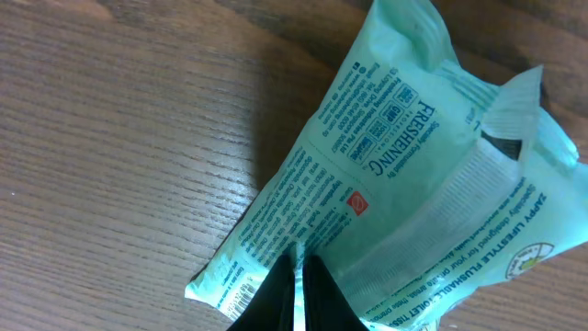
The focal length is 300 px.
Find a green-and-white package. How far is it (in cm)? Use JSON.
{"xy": [425, 189], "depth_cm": 7.7}
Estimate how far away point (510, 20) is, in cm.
8.8
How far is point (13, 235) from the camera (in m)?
0.129
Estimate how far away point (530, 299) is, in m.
0.114
